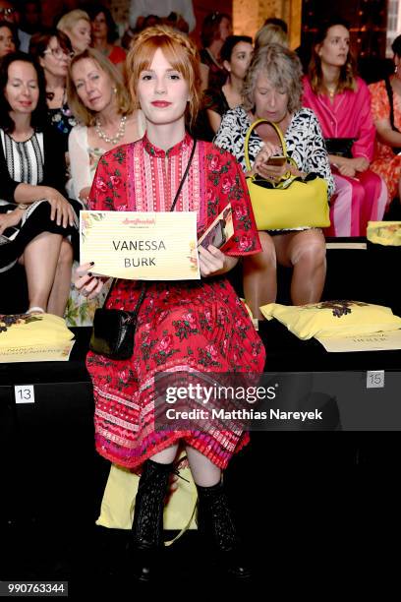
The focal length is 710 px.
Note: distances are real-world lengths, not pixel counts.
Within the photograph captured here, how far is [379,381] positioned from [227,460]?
591mm

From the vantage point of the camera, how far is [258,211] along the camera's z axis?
10.0 feet

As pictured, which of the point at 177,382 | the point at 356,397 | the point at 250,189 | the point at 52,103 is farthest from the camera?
the point at 52,103

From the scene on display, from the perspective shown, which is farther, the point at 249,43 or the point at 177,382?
the point at 249,43

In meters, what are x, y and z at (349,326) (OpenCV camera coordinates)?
(0.51, 0.09, 2.43)

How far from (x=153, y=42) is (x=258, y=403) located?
45.4 inches

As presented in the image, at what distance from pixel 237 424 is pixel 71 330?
0.85 metres

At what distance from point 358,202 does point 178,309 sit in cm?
221

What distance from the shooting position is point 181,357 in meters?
1.92

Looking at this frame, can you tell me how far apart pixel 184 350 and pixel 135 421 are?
29 cm

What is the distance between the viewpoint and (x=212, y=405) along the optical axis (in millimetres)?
1897

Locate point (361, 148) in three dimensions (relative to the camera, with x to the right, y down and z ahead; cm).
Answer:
(97, -92, 427)

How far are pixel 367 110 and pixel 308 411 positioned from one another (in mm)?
2537

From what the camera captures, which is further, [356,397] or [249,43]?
[249,43]

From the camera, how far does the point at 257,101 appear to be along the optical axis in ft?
10.8

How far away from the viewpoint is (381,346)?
2.31m

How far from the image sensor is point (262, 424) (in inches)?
91.5

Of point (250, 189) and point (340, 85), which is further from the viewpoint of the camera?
point (340, 85)

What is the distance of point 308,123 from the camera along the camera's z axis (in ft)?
10.9

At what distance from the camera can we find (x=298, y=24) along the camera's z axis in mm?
7410

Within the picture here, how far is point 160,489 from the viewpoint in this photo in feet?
6.40

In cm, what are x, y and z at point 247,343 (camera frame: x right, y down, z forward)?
(15, 13, 221)

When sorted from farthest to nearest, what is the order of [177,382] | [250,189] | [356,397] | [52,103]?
[52,103], [250,189], [356,397], [177,382]
